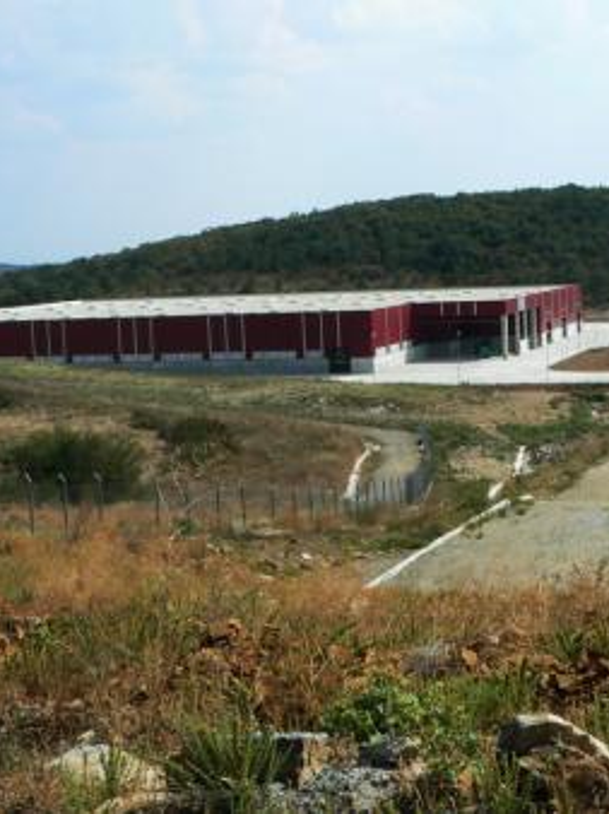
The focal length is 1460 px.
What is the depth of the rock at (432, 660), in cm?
921.9
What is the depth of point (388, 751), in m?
6.680
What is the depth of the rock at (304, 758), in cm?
672.7
